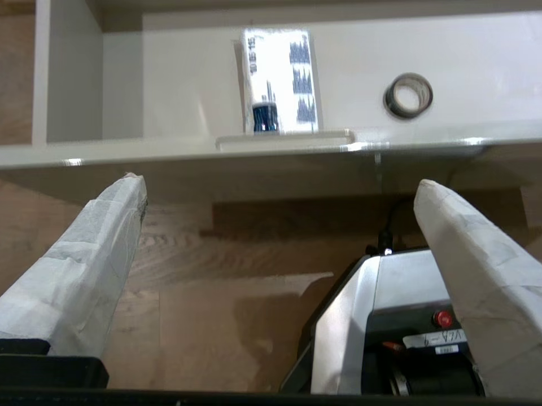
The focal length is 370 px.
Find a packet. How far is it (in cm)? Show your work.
Location: (280, 80)
Edge pixels: (246, 83), (313, 77)
Apparent span = √((313 − 246)² + (83 − 77)²) = 67 px
True span ≈ 9.3 cm
Depth = focal length × true span ÷ apparent span = 370 × 9.3 ÷ 67 = 51.4 cm
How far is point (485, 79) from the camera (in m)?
0.533
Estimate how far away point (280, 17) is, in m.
0.549
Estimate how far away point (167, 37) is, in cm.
54.4
